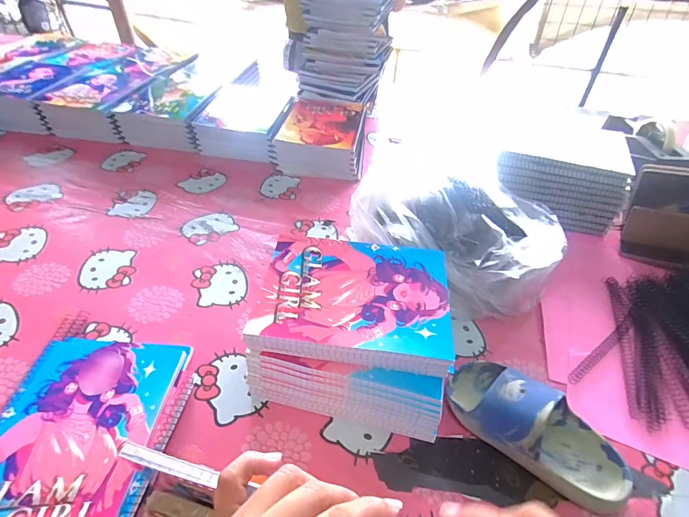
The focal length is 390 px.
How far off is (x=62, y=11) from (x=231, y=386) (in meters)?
2.203

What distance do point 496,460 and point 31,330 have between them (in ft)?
1.806

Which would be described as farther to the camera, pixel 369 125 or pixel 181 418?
pixel 369 125

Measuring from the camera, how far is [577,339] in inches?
19.43

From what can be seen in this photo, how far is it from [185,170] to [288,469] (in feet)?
2.159

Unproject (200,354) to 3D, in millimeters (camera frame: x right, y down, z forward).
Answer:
(-169, 112, 457)

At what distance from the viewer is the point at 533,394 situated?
385 mm

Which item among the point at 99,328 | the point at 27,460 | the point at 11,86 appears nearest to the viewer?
the point at 27,460

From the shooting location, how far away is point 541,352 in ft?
1.591

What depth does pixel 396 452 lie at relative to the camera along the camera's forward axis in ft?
1.276

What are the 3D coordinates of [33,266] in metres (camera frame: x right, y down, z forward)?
(-0.440, 0.011, 0.552)

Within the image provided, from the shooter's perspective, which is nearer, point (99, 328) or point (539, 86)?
point (99, 328)

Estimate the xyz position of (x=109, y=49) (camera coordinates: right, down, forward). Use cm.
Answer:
(-63.4, -56.3, 105.3)

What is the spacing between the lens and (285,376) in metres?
0.401

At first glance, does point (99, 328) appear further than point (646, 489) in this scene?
Yes

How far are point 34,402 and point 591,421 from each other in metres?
0.579

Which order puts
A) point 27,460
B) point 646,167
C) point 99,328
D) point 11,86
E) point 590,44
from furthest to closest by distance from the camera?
point 590,44 > point 11,86 > point 646,167 > point 99,328 > point 27,460

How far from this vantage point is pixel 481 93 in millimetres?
1695

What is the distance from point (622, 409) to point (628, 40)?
5.348 feet

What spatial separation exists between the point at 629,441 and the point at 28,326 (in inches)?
27.56

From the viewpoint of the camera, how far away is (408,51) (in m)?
1.611

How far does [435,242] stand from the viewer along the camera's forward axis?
1.637ft

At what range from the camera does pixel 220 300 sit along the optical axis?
0.522 m
